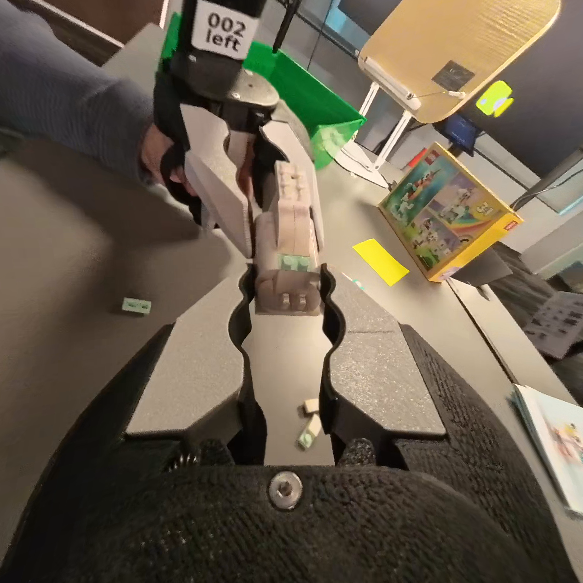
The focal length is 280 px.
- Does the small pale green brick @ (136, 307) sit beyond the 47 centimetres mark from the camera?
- No.
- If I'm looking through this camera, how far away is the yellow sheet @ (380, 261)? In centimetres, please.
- Approx. 42.8 centimetres.
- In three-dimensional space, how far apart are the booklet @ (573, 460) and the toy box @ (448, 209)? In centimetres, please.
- Approx. 35.1 centimetres.
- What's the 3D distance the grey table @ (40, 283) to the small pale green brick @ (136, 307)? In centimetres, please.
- Approx. 5.4 centimetres.
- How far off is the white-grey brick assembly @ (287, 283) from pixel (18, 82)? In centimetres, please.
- Approx. 29.1 centimetres.
